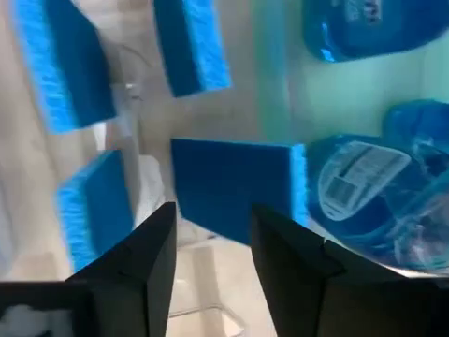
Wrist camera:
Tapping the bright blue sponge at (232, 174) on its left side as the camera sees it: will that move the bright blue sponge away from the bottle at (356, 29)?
no
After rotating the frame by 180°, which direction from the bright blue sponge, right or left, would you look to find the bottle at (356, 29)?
left
